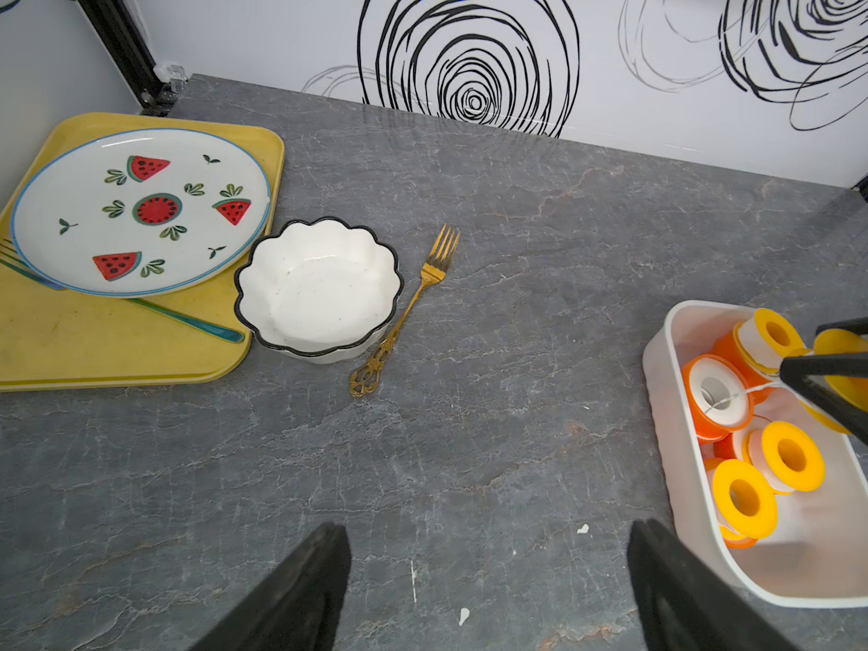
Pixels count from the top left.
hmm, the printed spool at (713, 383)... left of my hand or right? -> right
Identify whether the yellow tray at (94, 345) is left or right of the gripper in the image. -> left
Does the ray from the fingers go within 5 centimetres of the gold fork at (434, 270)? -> no
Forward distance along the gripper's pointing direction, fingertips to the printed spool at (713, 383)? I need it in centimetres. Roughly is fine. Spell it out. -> twenty-three centimetres
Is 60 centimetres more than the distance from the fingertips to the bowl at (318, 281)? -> yes
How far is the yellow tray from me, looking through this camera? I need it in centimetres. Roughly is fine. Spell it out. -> thirty-one centimetres
